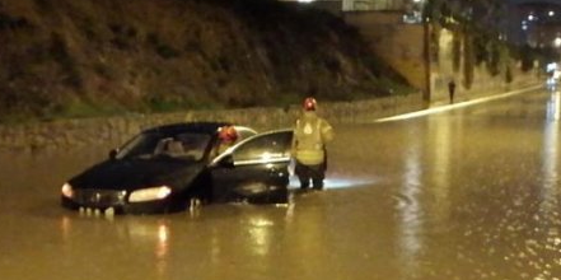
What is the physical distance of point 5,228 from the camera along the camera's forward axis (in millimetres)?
12366

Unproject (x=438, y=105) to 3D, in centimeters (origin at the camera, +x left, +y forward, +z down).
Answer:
(-860, 5621, -190)

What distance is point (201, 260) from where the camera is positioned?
34.2 feet

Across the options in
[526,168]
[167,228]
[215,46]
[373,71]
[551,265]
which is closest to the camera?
[551,265]

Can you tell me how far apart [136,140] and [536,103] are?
42.9 m

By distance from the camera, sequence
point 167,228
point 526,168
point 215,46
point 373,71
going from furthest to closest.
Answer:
point 373,71 > point 215,46 > point 526,168 > point 167,228

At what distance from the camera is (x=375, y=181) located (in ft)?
58.8

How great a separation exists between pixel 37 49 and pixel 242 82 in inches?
462

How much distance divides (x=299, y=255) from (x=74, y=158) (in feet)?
39.2

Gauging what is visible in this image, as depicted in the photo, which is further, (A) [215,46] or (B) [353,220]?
(A) [215,46]

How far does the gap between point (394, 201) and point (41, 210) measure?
5122 mm

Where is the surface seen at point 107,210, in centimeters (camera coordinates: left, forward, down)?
(223, 1316, 91)

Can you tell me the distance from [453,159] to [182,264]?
42.3 ft

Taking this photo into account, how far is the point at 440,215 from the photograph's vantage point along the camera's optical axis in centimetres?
1381

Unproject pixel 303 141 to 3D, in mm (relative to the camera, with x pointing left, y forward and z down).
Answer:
(-346, 15567, 30)

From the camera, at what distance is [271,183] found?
49.1 feet

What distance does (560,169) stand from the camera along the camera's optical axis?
65.7 ft

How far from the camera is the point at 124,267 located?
9948 millimetres

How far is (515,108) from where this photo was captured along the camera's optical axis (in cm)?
4851

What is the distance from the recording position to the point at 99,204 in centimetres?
1324

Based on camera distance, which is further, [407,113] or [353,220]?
[407,113]

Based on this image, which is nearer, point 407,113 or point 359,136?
point 359,136

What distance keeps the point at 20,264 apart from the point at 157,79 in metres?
23.2
